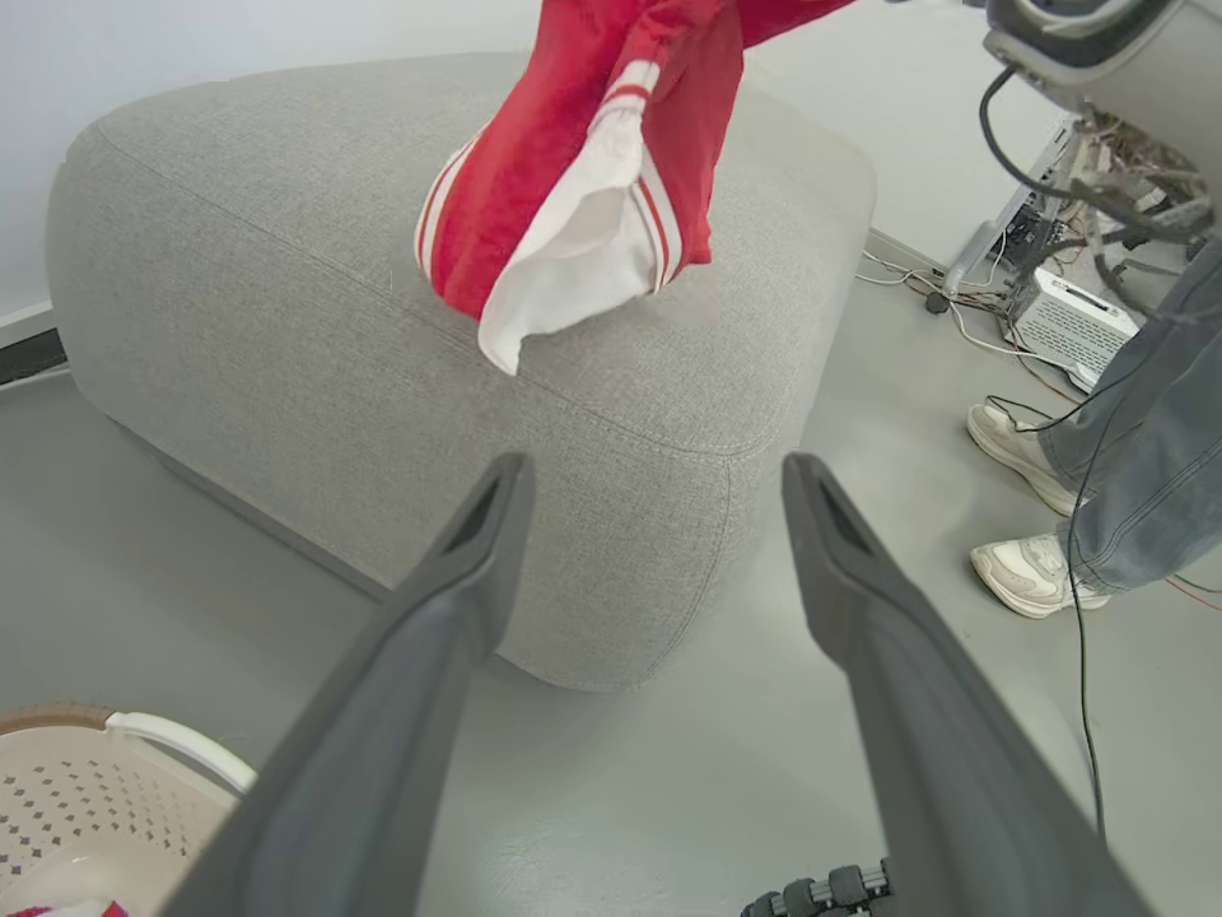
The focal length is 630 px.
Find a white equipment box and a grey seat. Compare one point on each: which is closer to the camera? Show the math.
White equipment box: at (1074, 329), depth ≈ 130.9 cm
Grey seat: at (271, 348), depth ≈ 34.8 cm
Depths: 34.8 < 130.9
Closer to the camera: grey seat
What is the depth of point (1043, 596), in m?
0.746
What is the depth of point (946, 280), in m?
1.446
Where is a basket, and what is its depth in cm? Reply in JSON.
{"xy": [45, 813], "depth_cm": 30.8}
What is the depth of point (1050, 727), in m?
0.647
